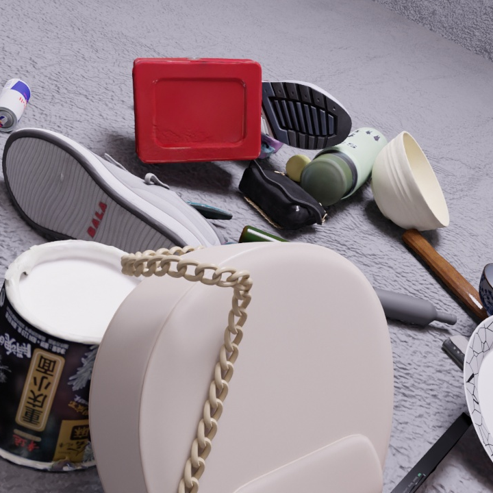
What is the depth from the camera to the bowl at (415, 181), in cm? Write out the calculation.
Opposite edges: (397, 134), (444, 227)
Real size across the line of sight: about 15.2 cm
Apparent size = sqrt((444 - 397)^2 + (227 - 134)^2) = 104 px
Focal length: about 630 px
Depth = focal length * real size / apparent size = 630 * 15.2 / 104 = 92.1 cm
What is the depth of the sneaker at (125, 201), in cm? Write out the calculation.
Opposite edges: (4, 148), (223, 242)
Real size across the line of sight: about 24.4 cm
Apparent size = sqrt((223 - 4)^2 + (242 - 148)^2) = 238 px
Depth = focal length * real size / apparent size = 630 * 24.4 / 238 = 64.6 cm
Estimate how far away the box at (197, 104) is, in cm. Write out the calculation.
Opposite edges: (134, 110), (261, 110)
Real size across the line of sight: about 15.9 cm
Apparent size = 261 - 134 = 127 px
Depth = focal length * real size / apparent size = 630 * 15.9 / 127 = 78.9 cm
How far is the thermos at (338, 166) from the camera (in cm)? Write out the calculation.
Opposite edges: (312, 196), (378, 130)
Real size across the line of sight: about 13.9 cm
Apparent size = sqrt((378 - 312)^2 + (196 - 130)^2) = 93 px
Depth = focal length * real size / apparent size = 630 * 13.9 / 93 = 94.2 cm
